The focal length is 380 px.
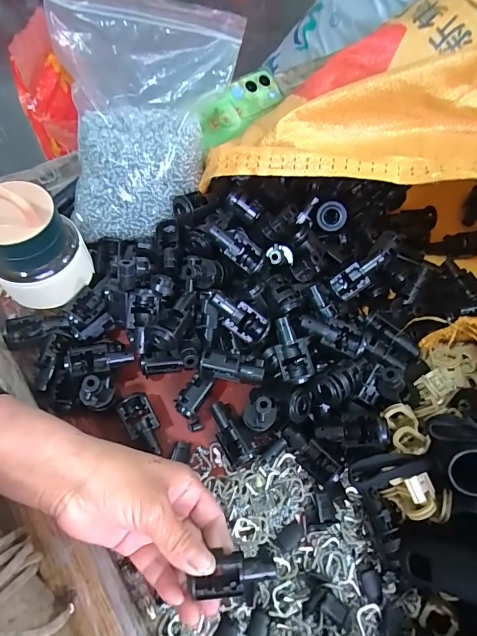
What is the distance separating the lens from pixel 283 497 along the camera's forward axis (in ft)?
1.01

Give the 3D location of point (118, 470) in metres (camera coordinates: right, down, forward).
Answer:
(-0.071, 0.090, 0.226)

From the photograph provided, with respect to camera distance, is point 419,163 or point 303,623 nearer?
point 303,623

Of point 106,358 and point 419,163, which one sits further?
point 106,358

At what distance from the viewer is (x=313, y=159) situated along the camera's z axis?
30.0 cm

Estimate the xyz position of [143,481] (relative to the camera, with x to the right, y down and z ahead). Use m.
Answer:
(-0.056, 0.097, 0.227)

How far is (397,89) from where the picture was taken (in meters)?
0.29

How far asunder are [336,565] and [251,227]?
0.948ft

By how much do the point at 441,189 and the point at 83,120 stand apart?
0.40 meters

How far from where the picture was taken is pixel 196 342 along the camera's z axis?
319 millimetres

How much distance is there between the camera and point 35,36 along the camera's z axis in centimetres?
67.7

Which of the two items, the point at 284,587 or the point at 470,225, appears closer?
the point at 284,587

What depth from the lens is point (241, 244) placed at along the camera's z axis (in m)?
0.34

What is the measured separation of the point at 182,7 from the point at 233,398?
0.34 m

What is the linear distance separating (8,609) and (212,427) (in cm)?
17.3

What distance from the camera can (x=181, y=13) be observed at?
1.074 ft

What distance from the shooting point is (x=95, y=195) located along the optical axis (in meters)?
0.35

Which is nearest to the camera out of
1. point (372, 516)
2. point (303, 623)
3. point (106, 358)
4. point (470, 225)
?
point (303, 623)

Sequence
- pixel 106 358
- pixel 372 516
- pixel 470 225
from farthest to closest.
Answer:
1. pixel 470 225
2. pixel 106 358
3. pixel 372 516

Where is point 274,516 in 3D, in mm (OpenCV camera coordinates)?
(28, 155, 301)

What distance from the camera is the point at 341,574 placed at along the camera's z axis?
0.28 meters

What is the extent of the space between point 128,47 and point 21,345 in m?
0.28

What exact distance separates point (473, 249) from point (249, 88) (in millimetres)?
316
